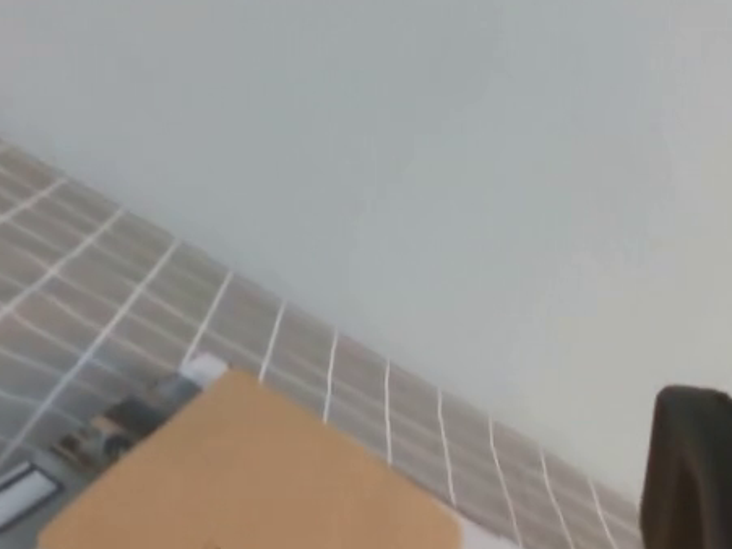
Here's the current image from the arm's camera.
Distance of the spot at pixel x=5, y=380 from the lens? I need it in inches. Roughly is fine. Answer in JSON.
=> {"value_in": 19}
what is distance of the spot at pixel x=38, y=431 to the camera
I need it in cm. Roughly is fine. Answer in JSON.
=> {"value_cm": 45}
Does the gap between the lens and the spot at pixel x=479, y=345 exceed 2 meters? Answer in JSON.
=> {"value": false}
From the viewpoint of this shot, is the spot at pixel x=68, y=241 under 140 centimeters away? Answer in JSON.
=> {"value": true}
